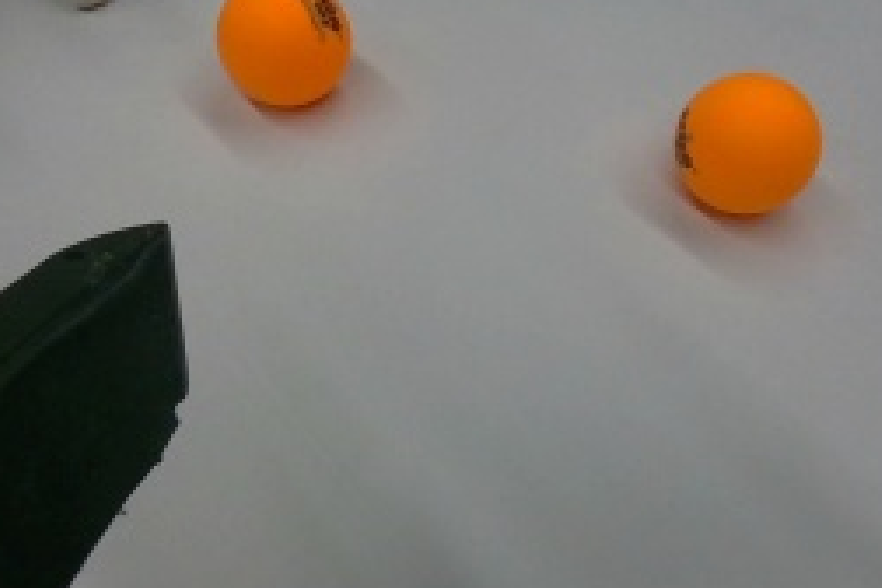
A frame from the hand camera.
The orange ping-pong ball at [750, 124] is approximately 3.8 centimeters in width.
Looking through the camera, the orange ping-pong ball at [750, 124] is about 20.2 centimeters away.
